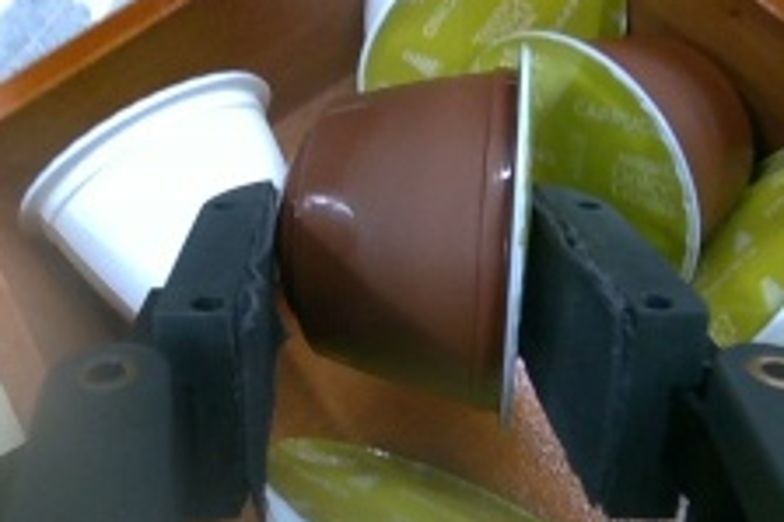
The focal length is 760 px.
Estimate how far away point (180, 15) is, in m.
0.138
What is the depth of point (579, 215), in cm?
9.0
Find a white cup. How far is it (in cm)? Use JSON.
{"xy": [183, 145], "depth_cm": 12.9}
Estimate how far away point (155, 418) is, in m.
0.063
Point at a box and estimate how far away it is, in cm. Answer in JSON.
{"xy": [257, 8], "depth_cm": 14.6}
